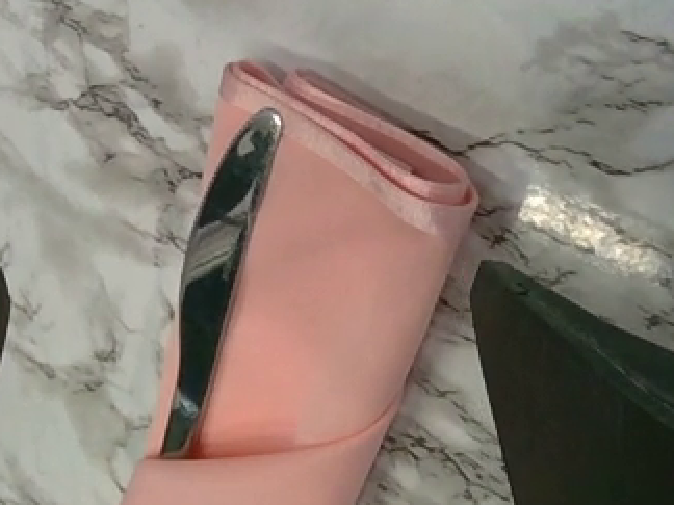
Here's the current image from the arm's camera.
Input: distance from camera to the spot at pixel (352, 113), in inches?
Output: 8.5 in
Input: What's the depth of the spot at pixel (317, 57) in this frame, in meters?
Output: 0.229 m
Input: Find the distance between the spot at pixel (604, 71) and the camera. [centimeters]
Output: 18.3 cm
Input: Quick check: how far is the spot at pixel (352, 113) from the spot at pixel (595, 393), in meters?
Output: 0.132 m
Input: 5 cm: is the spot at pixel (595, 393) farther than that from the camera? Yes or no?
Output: yes
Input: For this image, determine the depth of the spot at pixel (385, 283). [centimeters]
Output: 21.3 cm
